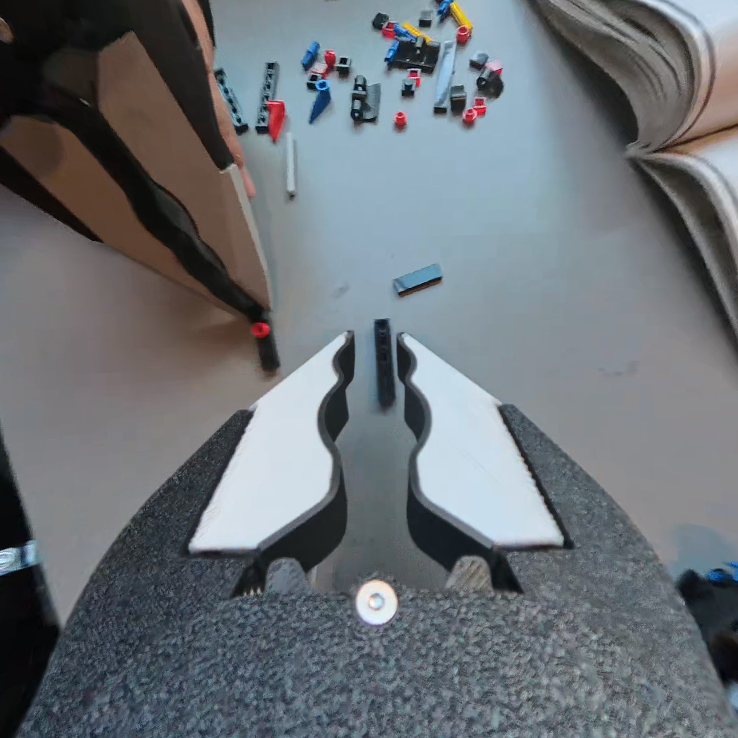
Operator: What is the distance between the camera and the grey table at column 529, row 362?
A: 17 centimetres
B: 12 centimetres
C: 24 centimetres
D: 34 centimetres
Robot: A
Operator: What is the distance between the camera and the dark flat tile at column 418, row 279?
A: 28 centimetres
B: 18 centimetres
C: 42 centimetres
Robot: B
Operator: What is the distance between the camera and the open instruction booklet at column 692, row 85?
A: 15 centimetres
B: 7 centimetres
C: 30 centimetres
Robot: A
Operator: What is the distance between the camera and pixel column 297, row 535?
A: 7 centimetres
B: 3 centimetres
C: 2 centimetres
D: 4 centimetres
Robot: A
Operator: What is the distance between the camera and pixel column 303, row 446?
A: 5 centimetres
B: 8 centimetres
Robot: B
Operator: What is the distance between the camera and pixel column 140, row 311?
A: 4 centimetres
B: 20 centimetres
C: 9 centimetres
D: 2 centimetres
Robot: B
